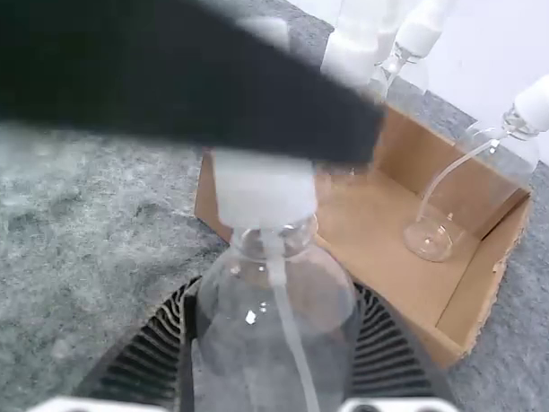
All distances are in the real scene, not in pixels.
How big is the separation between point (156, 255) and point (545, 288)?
0.269 meters

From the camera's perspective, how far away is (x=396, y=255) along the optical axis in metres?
0.271

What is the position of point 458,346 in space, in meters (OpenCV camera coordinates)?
(0.077, 0.059, 0.169)

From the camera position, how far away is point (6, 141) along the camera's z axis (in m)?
0.256

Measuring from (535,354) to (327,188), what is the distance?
0.168 m

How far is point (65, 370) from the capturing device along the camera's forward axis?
18.1 cm

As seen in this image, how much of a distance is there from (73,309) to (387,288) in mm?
175

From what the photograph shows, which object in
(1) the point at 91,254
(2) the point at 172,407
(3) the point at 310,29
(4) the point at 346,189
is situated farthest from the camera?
(3) the point at 310,29

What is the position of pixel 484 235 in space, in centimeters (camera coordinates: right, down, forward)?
(15.5, 2.2, 29.7)

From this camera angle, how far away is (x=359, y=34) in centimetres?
16.0

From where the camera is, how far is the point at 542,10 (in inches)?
14.30

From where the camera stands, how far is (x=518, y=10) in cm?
37.6

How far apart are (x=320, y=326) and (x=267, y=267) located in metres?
0.021

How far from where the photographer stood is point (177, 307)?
0.116 m

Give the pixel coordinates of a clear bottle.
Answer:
[274,302]

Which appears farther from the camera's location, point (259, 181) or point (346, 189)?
point (346, 189)

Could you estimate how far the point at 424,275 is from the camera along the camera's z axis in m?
0.266

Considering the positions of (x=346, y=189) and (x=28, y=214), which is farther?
(x=346, y=189)
